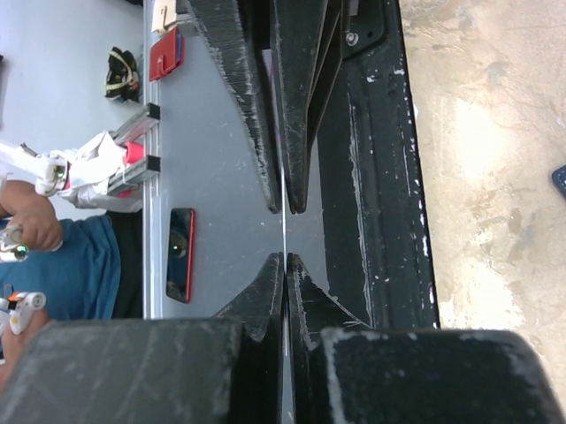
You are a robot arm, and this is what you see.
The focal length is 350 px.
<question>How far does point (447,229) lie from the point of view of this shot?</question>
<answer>295 mm</answer>
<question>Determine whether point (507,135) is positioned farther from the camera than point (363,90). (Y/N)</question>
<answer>N</answer>
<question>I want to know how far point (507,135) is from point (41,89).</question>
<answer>2600 mm</answer>
